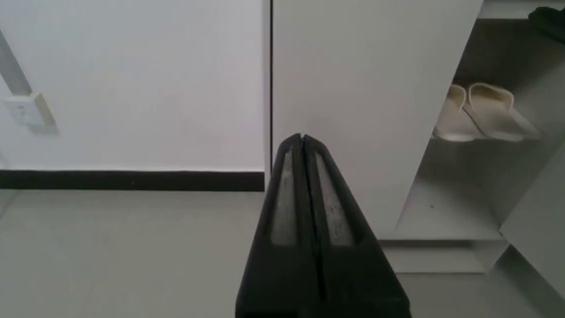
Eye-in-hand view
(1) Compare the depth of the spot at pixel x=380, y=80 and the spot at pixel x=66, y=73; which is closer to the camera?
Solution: spot at pixel x=380, y=80
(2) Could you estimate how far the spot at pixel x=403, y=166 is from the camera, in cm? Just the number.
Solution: 46.1
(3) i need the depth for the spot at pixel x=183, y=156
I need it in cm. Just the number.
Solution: 73.5
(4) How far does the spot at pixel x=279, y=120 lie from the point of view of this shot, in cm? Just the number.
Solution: 39.4
